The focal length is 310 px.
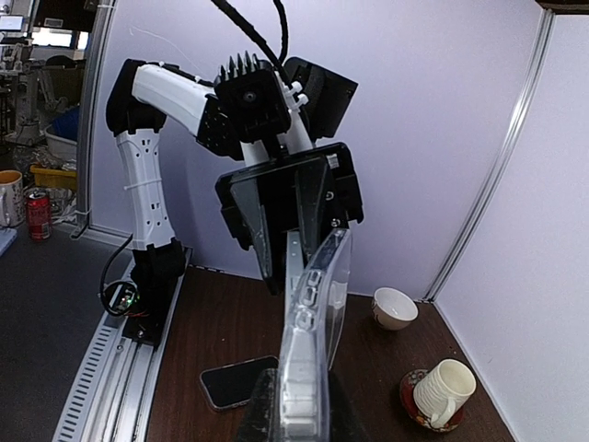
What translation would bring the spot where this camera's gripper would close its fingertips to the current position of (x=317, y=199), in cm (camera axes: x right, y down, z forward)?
(0.9, -6.5, 8.3)

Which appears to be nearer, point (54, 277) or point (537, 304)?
point (54, 277)

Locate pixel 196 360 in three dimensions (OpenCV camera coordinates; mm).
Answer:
(-174, 241, 477)

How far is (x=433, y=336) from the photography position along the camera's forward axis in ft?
2.36

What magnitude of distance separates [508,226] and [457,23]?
517mm

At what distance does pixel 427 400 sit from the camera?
1.553 feet

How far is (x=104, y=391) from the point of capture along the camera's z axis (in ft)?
1.16

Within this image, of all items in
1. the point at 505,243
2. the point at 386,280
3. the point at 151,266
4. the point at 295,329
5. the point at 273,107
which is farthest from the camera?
the point at 386,280

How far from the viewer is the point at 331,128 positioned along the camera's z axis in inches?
10.80

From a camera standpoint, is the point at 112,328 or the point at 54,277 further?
the point at 54,277

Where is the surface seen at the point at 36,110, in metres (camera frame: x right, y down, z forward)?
(-1.031, -0.426, 0.875)

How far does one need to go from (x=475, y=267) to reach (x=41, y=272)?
3.473ft

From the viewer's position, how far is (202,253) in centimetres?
74.2

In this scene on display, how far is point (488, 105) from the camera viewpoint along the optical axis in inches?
26.16

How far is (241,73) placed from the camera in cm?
15.4

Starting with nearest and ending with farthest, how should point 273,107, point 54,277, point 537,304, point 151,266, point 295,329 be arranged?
1. point 295,329
2. point 273,107
3. point 151,266
4. point 54,277
5. point 537,304

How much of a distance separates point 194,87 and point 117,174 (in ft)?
1.39

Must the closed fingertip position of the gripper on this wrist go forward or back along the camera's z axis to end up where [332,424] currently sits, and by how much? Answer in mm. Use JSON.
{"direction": "back", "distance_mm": 30}

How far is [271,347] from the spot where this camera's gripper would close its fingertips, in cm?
50.6

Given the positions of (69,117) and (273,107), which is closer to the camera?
(273,107)

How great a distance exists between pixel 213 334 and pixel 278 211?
0.42 meters

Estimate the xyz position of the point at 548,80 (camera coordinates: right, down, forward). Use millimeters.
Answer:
(651, -360, 581)

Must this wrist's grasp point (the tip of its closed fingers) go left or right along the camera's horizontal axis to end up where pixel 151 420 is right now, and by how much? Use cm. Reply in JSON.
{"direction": "left", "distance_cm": 21.3}

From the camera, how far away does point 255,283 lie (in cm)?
71.8

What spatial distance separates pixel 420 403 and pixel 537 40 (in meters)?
0.93

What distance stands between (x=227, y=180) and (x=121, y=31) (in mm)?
549

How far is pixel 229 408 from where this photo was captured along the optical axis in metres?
0.41
